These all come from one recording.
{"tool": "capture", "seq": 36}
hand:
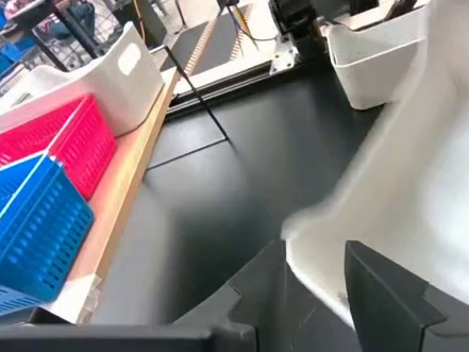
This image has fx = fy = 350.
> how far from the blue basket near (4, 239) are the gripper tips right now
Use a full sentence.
The blue basket near (4, 239) lies roughly 242 mm from the fingertips.
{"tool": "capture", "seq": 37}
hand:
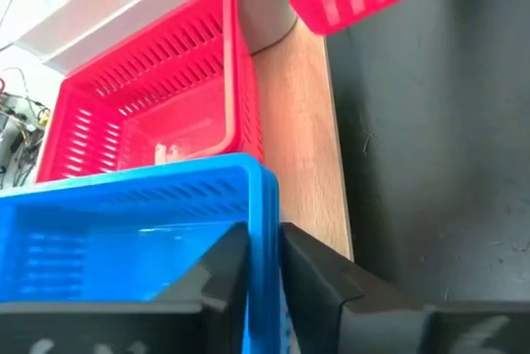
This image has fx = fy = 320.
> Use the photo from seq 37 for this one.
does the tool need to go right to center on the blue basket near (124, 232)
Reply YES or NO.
NO
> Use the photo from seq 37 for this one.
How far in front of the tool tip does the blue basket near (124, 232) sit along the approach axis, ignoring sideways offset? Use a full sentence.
Projected onto the approach axis, the distance from the fingertips to the blue basket near (124, 232) comes to 76 mm.
